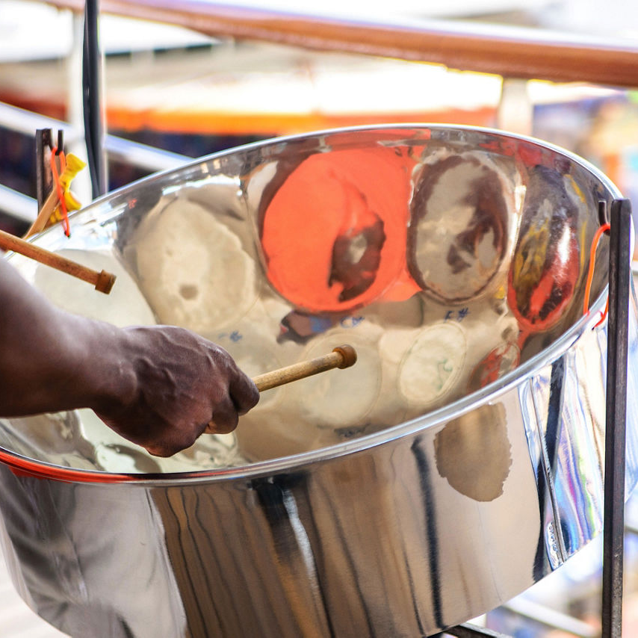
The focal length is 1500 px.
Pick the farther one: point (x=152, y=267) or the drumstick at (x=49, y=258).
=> point (x=152, y=267)
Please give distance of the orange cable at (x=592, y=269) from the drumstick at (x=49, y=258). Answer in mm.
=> 460 mm
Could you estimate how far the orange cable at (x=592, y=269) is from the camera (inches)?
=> 50 in
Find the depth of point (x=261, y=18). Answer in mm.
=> 1894 mm
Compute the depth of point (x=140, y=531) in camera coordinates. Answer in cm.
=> 114 cm
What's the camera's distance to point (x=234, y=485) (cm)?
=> 110 cm
